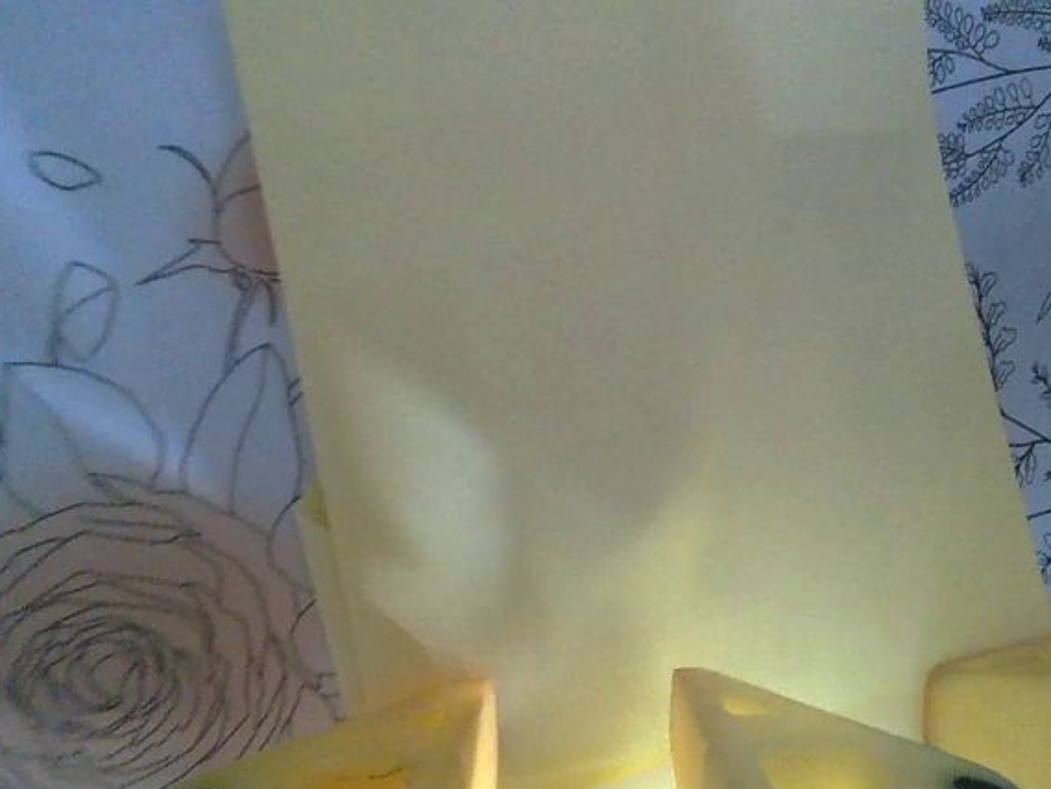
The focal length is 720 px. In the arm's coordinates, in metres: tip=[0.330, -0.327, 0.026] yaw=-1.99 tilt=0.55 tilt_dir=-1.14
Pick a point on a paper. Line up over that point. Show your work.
Paper: pixel (652, 407)
Going straight down, the gripper lands at: (572, 695)
Offset right in the picture: about 0.011 m
Offset up in the picture: about 0.039 m
Picture right, in the arm's axes = (cos(yaw), sin(yaw)) = (cos(-1.99), sin(-1.99)) = (-0.407, -0.913)
Picture up, in the arm's axes = (-sin(yaw), cos(yaw)) = (0.913, -0.407)
Move = offset right * picture right + offset up * picture up = 0.011 * (-0.407, -0.913) + 0.039 * (0.913, -0.407) = (0.031, -0.026) m
Goal = tip + move = (0.330, -0.327) + (0.031, -0.026) = (0.361, -0.353) m
Distance to move = sqrt(0.031^2 + (-0.026)^2) = 0.040 m
Lined up before moving (within 0.02 m)? 0.040 >= 0.02, so no
